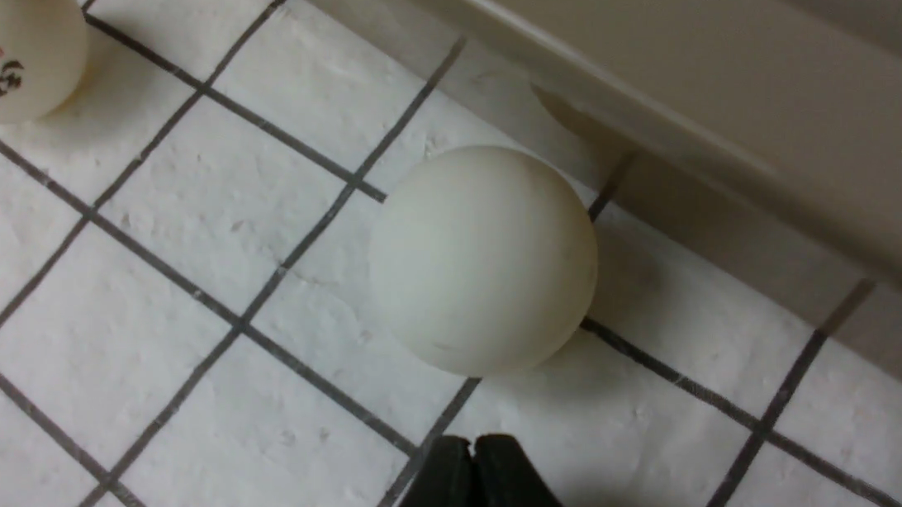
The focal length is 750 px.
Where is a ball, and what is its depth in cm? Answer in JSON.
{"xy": [483, 254], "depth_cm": 12.4}
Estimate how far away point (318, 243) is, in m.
0.162
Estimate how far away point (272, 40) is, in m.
0.183
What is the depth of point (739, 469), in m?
0.133
